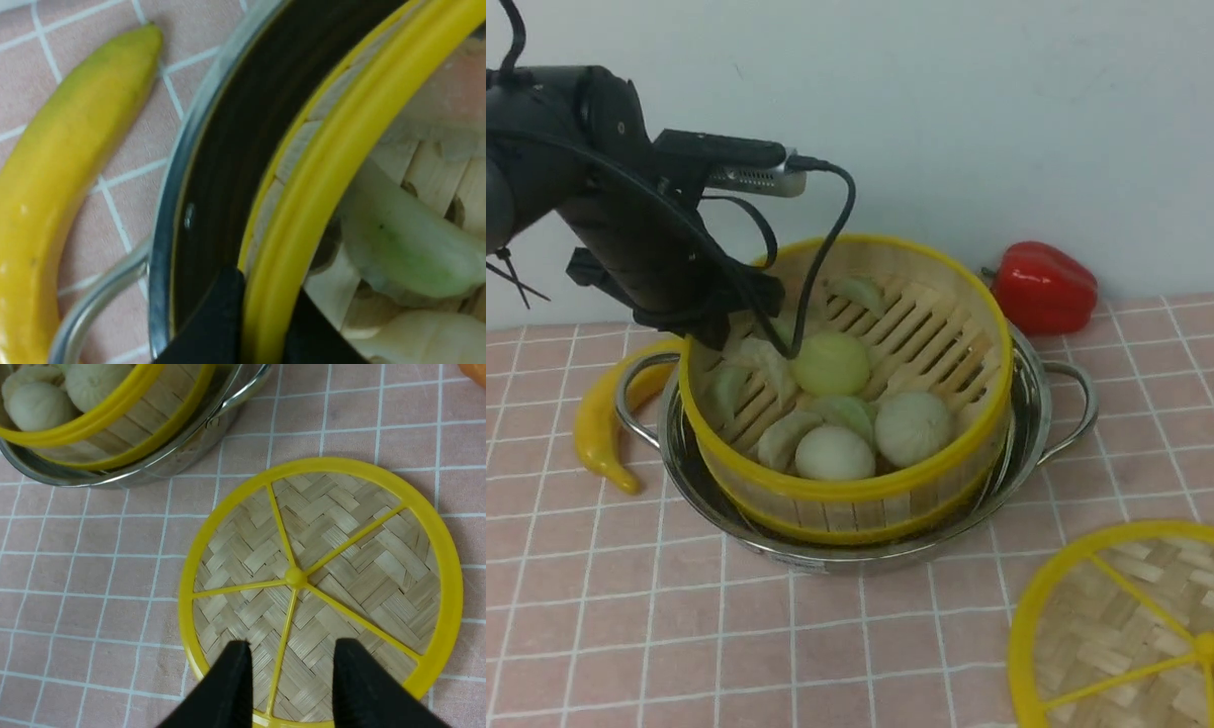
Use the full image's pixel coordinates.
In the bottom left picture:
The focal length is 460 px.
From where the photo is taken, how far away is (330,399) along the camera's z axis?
41.0 cm

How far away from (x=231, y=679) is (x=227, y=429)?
36.0 cm

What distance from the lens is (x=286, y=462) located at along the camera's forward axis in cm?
40.9

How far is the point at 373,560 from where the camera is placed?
33.1 cm

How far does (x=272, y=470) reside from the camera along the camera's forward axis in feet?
1.304

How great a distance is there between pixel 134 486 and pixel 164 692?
190 mm

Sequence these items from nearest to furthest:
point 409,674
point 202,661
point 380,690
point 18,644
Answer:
1. point 380,690
2. point 409,674
3. point 202,661
4. point 18,644

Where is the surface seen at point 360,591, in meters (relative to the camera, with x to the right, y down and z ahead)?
(0.085, 0.033, 0.326)

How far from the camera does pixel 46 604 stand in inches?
18.23

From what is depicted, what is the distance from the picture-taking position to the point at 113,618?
0.431m

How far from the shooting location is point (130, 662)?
1.347 ft

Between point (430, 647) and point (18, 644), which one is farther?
point (18, 644)

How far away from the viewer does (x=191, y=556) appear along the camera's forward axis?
40.1 centimetres

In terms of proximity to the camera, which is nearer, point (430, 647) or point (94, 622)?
point (430, 647)

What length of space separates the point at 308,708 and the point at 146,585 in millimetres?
192

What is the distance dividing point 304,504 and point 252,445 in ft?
0.310

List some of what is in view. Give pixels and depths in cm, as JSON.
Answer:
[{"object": "lid", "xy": [346, 565], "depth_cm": 33.5}]

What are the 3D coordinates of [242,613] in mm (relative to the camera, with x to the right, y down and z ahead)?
(-1, 53, 357)
